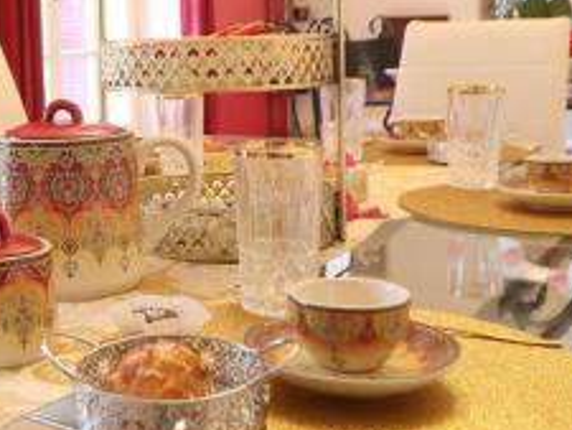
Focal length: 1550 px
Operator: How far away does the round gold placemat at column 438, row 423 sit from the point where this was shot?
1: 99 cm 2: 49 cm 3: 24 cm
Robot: 1
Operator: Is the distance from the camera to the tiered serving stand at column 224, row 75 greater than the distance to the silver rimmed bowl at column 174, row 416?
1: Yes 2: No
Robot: 1
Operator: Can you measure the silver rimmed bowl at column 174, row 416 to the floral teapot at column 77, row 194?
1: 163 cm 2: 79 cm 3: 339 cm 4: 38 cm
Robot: 4
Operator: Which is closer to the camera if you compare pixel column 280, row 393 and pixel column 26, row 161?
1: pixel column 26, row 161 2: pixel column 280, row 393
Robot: 2
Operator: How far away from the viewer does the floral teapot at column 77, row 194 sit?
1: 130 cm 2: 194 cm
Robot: 1
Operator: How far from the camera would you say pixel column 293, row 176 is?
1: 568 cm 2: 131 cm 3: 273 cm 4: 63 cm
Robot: 2
